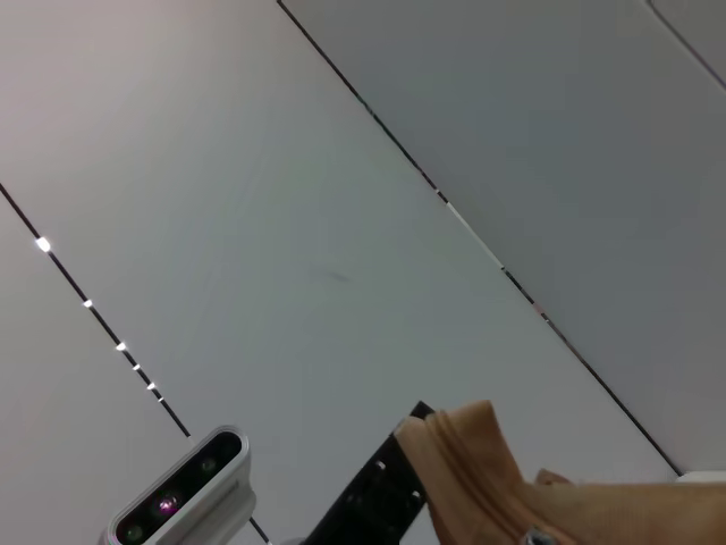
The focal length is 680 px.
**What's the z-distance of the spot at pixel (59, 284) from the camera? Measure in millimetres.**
Measured from the camera, the spot at pixel (59, 284) is 768 millimetres away.

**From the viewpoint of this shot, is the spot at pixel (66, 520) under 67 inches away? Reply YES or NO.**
YES

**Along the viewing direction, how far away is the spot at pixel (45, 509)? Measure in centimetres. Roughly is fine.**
The spot at pixel (45, 509) sits 71 centimetres from the camera.

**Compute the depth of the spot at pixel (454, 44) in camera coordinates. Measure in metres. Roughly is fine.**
Relative to the camera, the spot at pixel (454, 44) sits at a depth of 0.72 metres.

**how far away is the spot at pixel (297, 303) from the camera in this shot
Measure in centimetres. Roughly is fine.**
The range from the camera to the spot at pixel (297, 303) is 81 centimetres.

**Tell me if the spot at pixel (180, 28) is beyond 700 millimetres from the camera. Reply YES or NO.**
YES

